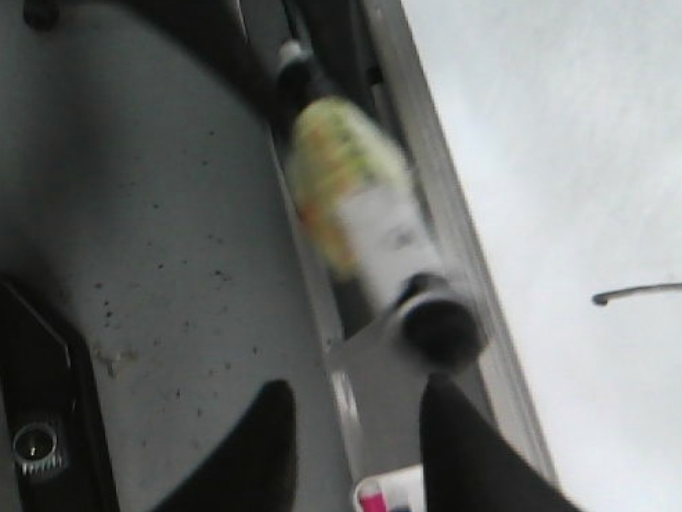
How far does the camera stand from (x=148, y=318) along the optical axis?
1.06m

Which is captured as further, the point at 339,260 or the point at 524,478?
the point at 339,260

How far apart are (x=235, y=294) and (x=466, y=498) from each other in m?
1.04

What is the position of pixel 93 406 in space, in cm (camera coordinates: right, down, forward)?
(-34.2, 20.7, 95.5)

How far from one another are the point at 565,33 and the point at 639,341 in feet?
0.43

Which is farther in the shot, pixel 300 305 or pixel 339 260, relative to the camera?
pixel 300 305

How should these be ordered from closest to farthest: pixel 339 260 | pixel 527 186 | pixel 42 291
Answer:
pixel 339 260, pixel 527 186, pixel 42 291

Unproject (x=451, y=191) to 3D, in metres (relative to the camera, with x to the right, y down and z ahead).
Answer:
(0.051, -0.030, 0.310)

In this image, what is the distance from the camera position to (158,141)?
1.16 m

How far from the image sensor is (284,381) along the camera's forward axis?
1078 mm

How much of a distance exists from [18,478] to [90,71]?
689 millimetres

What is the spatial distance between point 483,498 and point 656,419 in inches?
8.17

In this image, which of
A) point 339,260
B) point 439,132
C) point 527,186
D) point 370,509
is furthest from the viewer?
point 370,509

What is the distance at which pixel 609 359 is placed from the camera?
0.870 ft

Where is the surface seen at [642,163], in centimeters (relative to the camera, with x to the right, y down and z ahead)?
(11.7, -3.6, 26.1)

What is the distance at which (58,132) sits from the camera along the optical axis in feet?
3.70

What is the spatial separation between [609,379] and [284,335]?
86.5cm

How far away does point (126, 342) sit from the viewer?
103.8 centimetres

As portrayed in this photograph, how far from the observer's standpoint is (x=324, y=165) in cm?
14.1

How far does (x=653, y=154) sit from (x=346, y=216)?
17.8 cm

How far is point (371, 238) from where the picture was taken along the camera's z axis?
12.6 centimetres

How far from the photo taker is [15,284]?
93.0 cm

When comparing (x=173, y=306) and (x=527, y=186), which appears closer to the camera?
(x=527, y=186)
